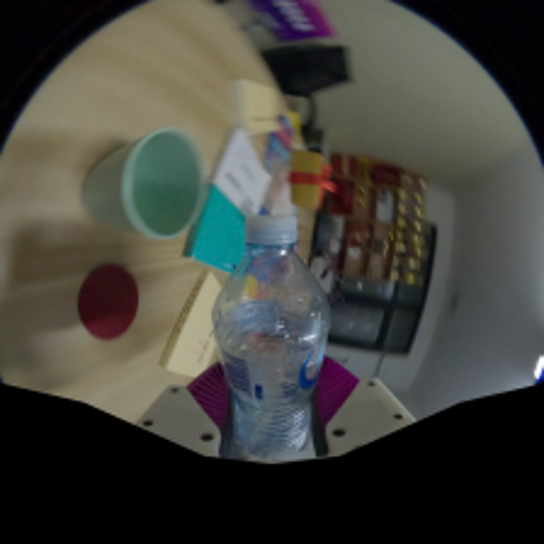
| measured depth of the green cup at <151, 180> | 0.17 metres |
| point <414, 137> vs point <341, 137> nearer | Point <414, 137> |
| estimated depth of point <384, 377> | 3.28 metres |
| deeper object, point <411, 273> vs point <414, 132> | Point <411, 273> |
| closer: point <105, 307> or point <360, 365> | Point <105, 307> |
